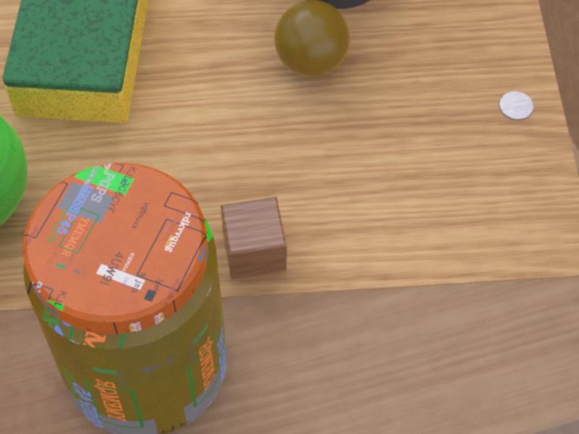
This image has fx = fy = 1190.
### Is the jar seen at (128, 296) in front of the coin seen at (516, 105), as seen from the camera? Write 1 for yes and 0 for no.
1

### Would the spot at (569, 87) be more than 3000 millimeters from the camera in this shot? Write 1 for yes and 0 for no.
0

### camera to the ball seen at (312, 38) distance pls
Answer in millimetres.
I'd estimate 648 millimeters.

